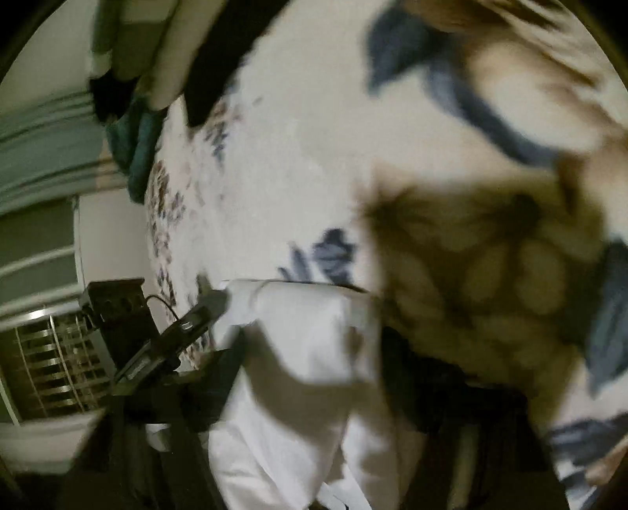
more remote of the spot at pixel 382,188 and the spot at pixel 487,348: The spot at pixel 382,188.
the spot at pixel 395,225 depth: 99 millimetres.
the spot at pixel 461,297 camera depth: 81 millimetres.
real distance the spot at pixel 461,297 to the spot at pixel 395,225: 41 millimetres.
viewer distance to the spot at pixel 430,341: 95 millimetres.
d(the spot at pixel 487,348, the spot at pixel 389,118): 104 millimetres.
